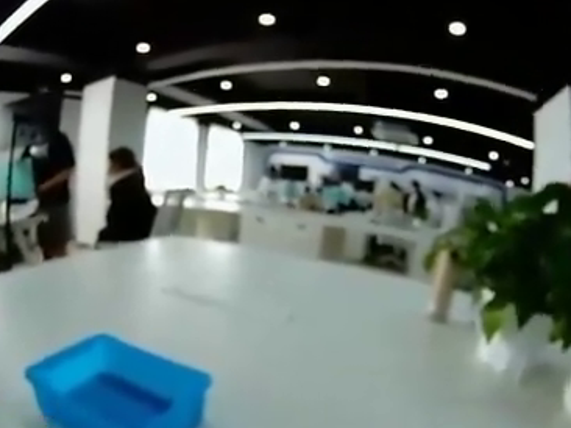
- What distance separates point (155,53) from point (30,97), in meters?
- Around 2.14 m.
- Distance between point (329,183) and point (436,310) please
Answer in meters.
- Around 4.70 m.
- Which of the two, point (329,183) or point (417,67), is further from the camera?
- Point (329,183).
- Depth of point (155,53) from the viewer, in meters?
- Around 3.31 m.
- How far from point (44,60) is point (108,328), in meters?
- Around 3.91 m.
